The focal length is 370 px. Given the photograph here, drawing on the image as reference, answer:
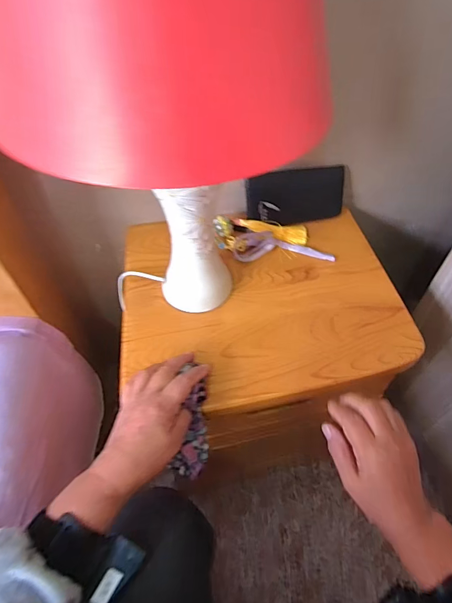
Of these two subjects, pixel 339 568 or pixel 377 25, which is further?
pixel 339 568

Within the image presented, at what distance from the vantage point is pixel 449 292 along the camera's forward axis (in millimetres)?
619

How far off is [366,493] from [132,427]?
0.812ft

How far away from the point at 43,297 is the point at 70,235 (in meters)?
0.12

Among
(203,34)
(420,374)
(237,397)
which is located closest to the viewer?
(203,34)

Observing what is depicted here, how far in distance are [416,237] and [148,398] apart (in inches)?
29.60

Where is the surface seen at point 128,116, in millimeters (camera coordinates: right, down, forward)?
(-68, -133, 253)

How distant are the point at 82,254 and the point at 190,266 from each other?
11.04 inches

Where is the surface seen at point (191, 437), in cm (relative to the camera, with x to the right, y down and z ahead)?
(-3.5, 15.3, 47.6)

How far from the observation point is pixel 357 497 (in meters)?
0.40

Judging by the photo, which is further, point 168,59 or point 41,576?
point 41,576

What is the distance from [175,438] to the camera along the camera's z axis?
430 mm

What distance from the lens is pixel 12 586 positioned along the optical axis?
338 millimetres

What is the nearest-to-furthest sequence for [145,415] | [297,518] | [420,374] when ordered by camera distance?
[145,415] < [420,374] < [297,518]

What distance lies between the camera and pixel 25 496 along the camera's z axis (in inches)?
20.76

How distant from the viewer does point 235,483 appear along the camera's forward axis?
34.78 inches

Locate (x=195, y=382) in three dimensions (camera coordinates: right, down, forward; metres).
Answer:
(-0.031, 0.088, 0.459)

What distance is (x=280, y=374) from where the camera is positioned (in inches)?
19.65

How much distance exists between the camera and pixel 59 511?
1.263 ft

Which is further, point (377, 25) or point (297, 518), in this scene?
point (297, 518)

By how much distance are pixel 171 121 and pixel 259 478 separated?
2.710 feet

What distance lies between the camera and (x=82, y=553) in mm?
374

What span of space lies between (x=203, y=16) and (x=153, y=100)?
0.219 feet
